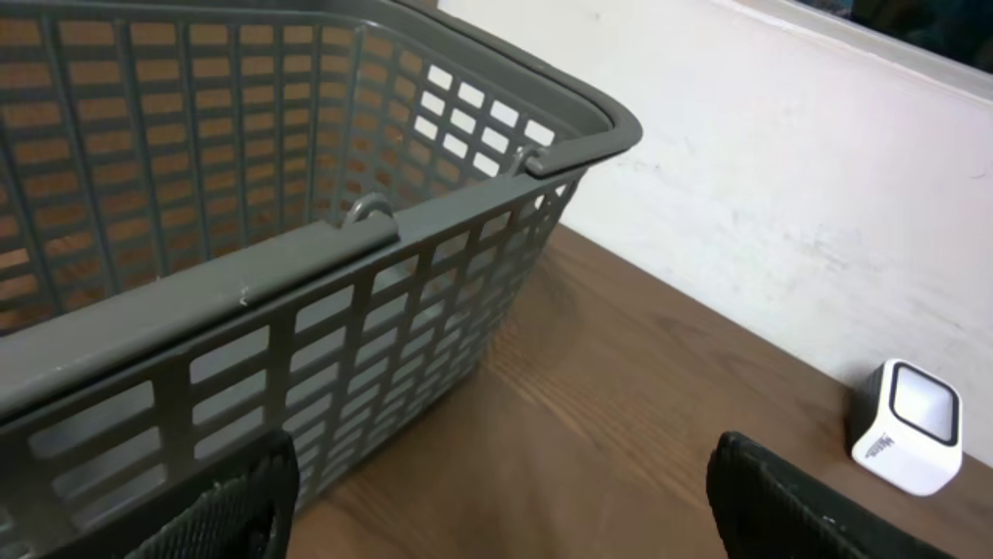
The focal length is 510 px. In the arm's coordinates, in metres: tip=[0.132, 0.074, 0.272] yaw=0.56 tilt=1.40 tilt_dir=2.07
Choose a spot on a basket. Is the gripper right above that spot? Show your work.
Basket: at (295, 168)
Spot straight below the gripper: below the image
Gap right in the image ≈ -0.148 m
Gap up in the image ≈ 0.384 m
Image right, in the arm's axes = (cos(yaw), sin(yaw)) = (cos(0.56), sin(0.56)) = (0.847, 0.531)
Image up, in the arm's axes = (-sin(yaw), cos(yaw)) = (-0.531, 0.847)
Move = gap right × image right + gap up × image up = -0.148 × (0.847, 0.531) + 0.384 × (-0.531, 0.847) = (-0.329, 0.247) m
Target = tip + move = (0.132, 0.074) + (-0.329, 0.247) = (-0.197, 0.321) m
Distance to move = √((-0.329)² + 0.247²) = 0.411 m
Lined up (within 0.02 m)? 0.411 ≥ 0.02, so no
